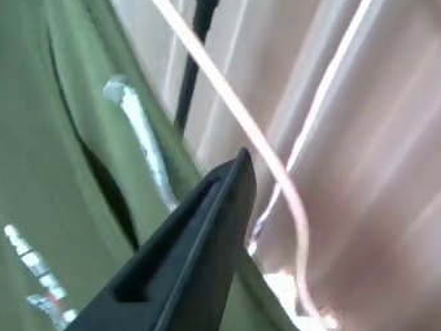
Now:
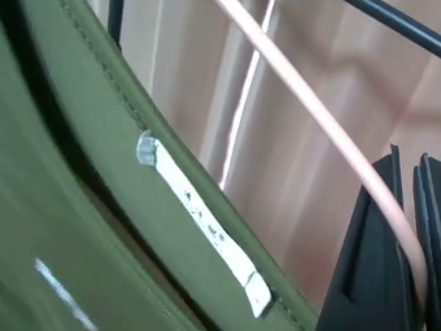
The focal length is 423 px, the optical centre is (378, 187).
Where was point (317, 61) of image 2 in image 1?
[435, 18]
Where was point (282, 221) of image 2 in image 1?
[360, 188]
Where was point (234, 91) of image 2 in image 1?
[332, 40]
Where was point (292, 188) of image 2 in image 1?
[378, 157]
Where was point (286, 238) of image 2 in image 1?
[361, 206]
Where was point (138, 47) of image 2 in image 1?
out of view
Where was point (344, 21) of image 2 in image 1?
out of view
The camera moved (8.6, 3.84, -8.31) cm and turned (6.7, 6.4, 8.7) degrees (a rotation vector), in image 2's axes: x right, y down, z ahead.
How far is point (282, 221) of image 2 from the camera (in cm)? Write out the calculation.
Match in image 1: (360, 188)
Lens distortion: small
Without the rotation = (360, 188) rotated by (-6.7, -6.4, -8.7) degrees = (316, 244)
Shift in x = 316 - 282 = 34 px
Pixels from centre = 316 - 378 = -62 px
Depth = (focal length * move right - pixels from centre * move ahead) / shift = (423 * 8.6 - (-62) * (-8.31)) / 34 = (3637.8 - 515.22) / 34 = 3122.58 / 34 = 91.8 cm
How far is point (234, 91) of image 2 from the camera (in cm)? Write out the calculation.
Match in image 1: (332, 40)
Lens distortion: small
Without the rotation = (332, 40) rotated by (-6.7, -6.4, -8.7) degrees = (268, 103)
Shift in x = 268 - 234 = 34 px
Pixels from centre = 268 - 378 = -110 px
Depth = (focal length * move right - pixels from centre * move ahead) / shift = (423 * 8.6 - (-110) * (-8.31)) / 34 = (3637.8 - 914.1) / 34 = 2723.7 / 34 = 80.1 cm
